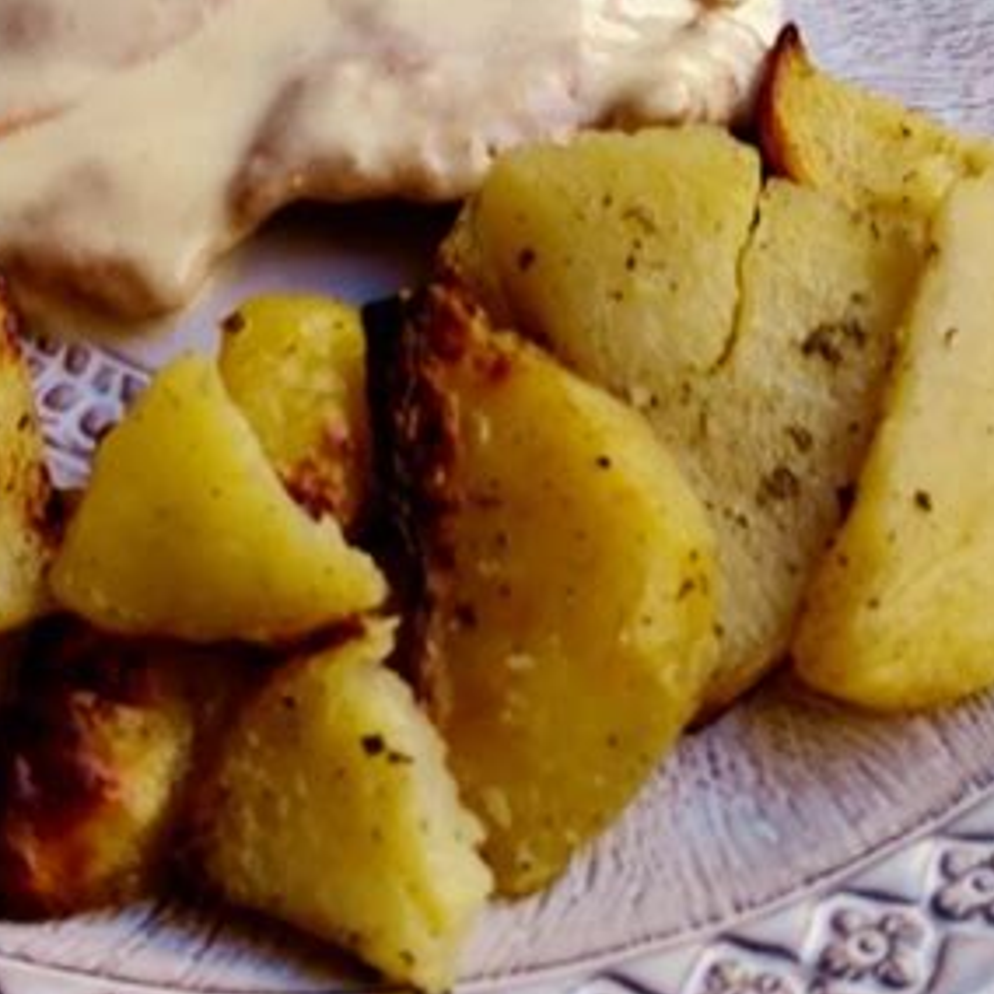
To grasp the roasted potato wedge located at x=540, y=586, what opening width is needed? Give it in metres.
0.036m
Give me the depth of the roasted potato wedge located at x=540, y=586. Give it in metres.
0.457m
